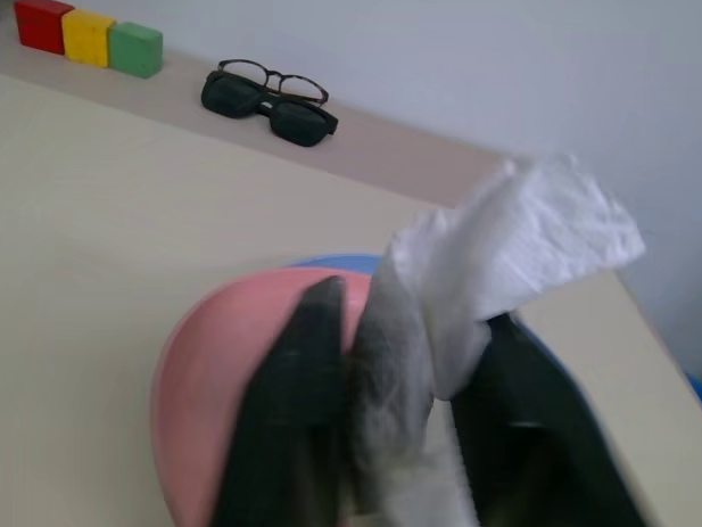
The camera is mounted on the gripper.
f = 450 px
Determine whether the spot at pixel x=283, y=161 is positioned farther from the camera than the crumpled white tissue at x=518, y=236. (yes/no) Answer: yes
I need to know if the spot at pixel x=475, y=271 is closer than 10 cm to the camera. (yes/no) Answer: yes
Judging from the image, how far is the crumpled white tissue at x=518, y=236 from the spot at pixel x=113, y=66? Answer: 54.3 cm
